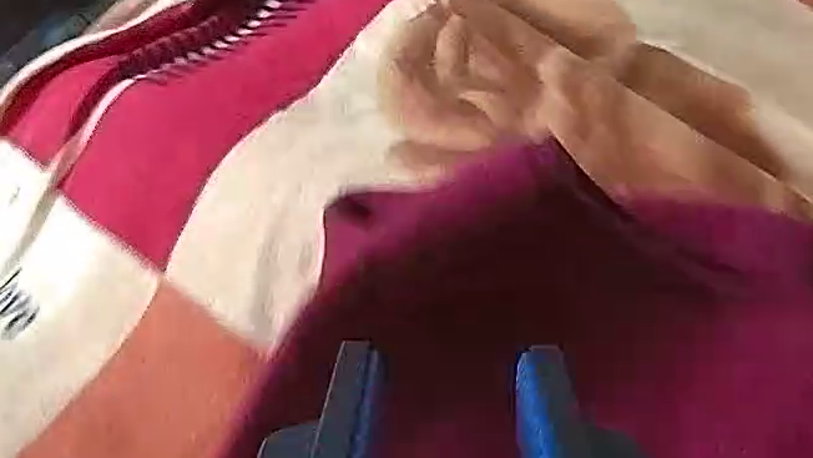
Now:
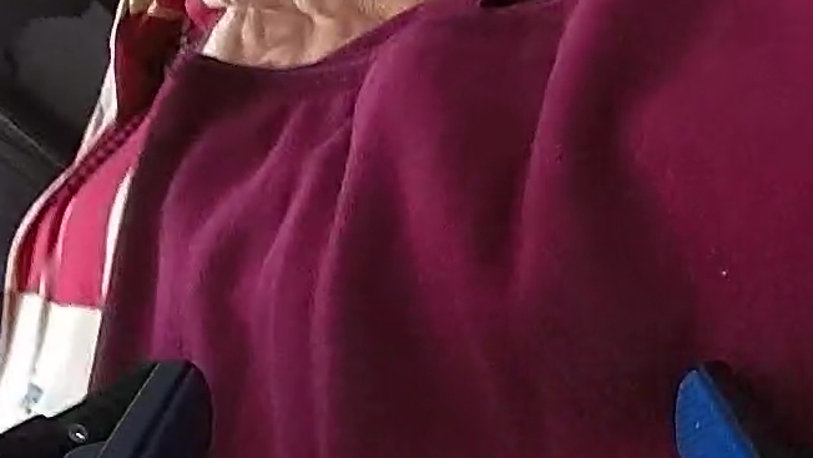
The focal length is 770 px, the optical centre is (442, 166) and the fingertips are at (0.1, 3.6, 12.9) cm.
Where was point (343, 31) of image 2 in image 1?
[581, 129]
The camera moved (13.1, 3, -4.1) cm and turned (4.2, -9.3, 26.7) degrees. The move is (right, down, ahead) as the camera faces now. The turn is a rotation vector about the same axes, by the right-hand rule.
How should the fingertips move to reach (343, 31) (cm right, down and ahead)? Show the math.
Same point in image 1: (581, 129)
Lens distortion: small
Without the rotation = (581, 129) rotated by (-4.2, 9.3, -26.7) degrees = (690, 93)
Shift in x = 690 − 343 = 347 px
Pixels from centre = 690 − 442 = 248 px
Depth = (focal length × move right − pixels from centre × move ahead) ÷ shift = (770 × 13.1 − 248 × (-4.1)) ÷ 347 = (10087 − (-1016.8)) ÷ 347 = 11103.8 ÷ 347 = 32.0 cm
Right of the camera = (x − centre x) × depth ÷ focal length = (343 − 442) × 32.0 ÷ 770 = -4.1 cm
Down from the camera = (y − centre y) × depth ÷ focal length = (31 − 166) × 32.0 ÷ 770 = -5.6 cm
From the fingertips = (right, down, depth) − fingertips = (-4.1, -5.6, 32.0) − (0.1, 3.6, 12.9) = (-4.2, -9.2, 19.1) cm
Between the fingers? no
